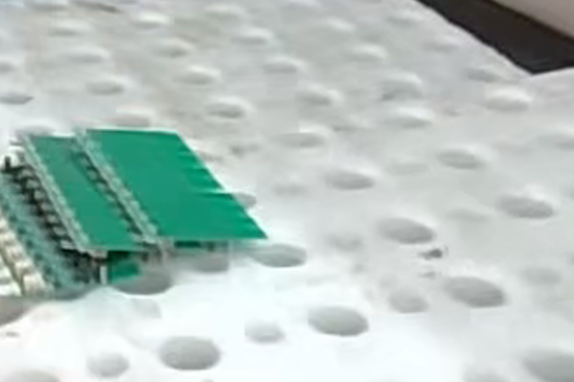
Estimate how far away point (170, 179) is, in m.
0.654
